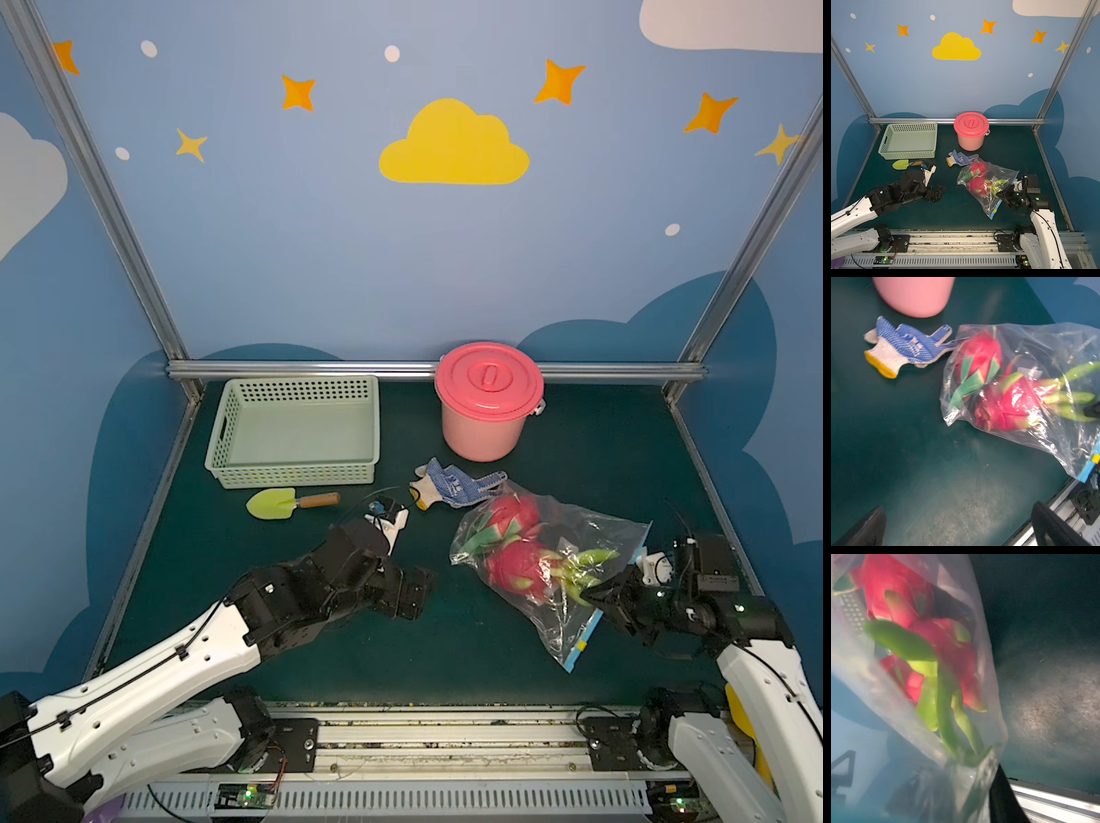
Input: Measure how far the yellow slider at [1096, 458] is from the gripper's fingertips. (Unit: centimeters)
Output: 24.9 cm
